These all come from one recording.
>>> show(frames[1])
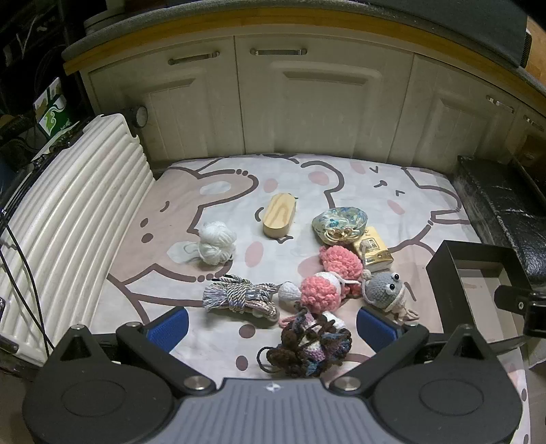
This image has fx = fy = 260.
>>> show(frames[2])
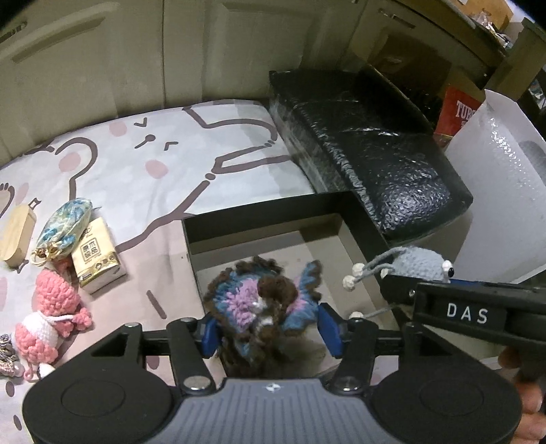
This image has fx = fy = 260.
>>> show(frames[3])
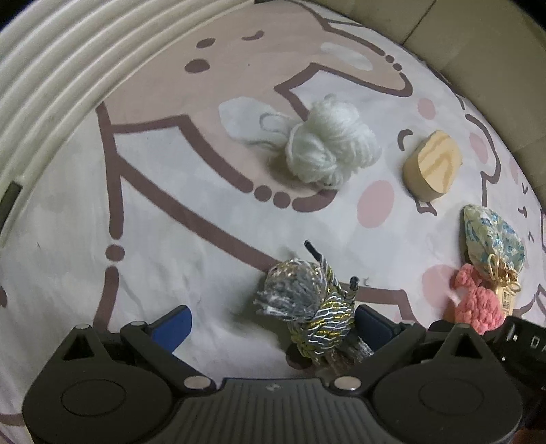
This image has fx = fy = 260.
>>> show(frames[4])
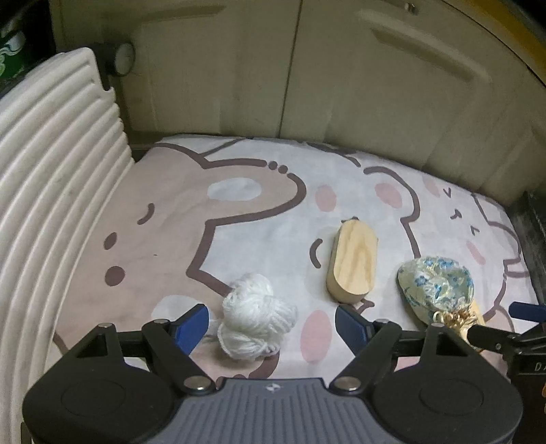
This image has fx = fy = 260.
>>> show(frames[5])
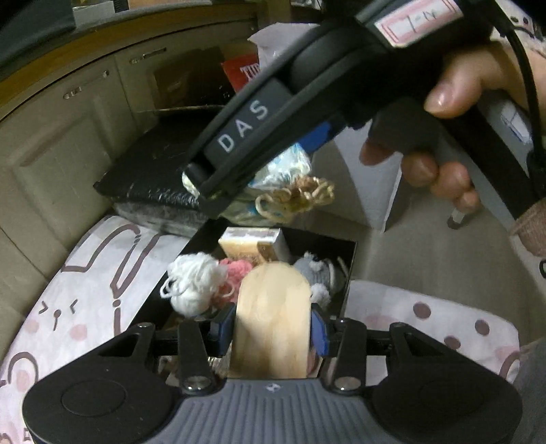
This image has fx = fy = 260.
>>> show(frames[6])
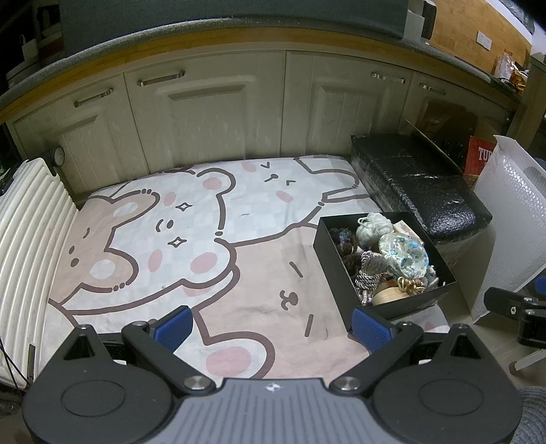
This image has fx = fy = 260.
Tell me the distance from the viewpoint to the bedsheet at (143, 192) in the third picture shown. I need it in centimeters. 16.2
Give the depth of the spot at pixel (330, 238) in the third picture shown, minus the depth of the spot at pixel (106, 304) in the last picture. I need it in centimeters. -19.1
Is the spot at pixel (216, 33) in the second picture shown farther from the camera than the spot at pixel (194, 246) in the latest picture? no
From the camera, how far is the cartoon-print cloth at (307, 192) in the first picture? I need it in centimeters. 47.5
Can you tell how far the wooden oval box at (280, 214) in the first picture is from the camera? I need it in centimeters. 41.7
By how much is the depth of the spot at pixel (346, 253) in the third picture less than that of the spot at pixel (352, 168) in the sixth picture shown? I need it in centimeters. 46.0
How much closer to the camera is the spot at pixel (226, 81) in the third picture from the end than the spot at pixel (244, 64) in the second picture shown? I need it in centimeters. 7.6
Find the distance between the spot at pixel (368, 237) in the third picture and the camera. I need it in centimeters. 18.1
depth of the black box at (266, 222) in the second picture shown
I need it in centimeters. 28.0
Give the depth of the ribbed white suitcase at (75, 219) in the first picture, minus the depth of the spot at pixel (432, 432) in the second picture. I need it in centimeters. 28.6
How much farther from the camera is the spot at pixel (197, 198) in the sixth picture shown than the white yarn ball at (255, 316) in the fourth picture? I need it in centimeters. 36.9
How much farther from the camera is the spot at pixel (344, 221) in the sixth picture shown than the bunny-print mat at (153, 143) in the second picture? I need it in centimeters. 8.0
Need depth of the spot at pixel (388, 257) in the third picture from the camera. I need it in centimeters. 18.1
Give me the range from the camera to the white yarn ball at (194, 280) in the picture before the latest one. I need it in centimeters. 22.7
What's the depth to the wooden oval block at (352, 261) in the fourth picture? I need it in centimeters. 23.7
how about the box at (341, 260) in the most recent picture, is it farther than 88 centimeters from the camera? no
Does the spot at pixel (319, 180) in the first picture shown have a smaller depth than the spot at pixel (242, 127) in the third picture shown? no
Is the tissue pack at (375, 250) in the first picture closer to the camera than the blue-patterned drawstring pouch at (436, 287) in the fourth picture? no
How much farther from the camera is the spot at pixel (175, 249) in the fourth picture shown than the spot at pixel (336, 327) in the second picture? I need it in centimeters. 14.8
